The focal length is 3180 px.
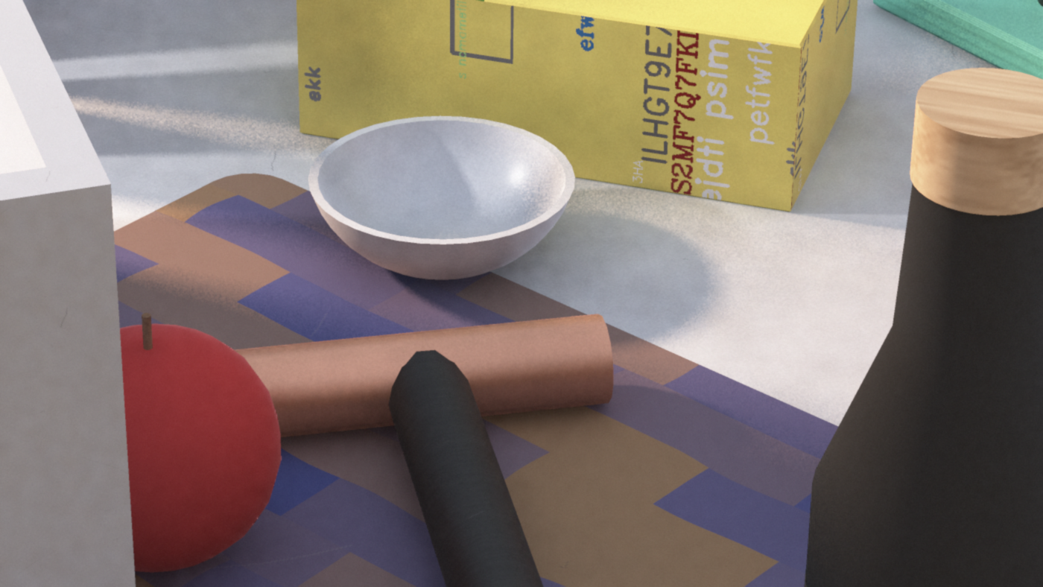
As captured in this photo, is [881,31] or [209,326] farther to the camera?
[881,31]

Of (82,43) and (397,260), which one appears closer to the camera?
(397,260)

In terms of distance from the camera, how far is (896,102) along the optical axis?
1129mm

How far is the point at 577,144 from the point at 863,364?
0.15 m

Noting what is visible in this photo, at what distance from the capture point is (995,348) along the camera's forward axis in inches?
24.99

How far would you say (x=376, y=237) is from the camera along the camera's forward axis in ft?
3.24

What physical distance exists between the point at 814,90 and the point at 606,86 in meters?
0.07

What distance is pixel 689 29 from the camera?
1.04m

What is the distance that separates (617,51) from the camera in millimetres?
1049

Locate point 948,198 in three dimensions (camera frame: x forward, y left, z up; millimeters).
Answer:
(621, -83, 19)

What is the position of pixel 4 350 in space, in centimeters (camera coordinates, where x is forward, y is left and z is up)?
(62.4, 10.1, -1.1)

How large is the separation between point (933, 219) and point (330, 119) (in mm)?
494

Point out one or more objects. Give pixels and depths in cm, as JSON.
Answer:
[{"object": "bowl", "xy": [441, 194], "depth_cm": 105.3}]

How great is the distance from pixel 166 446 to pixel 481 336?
130 mm

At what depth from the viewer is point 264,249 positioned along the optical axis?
1.03 m

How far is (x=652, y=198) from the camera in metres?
1.07

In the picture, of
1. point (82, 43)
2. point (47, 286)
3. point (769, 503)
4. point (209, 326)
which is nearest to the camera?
point (47, 286)

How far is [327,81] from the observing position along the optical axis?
108.9 centimetres
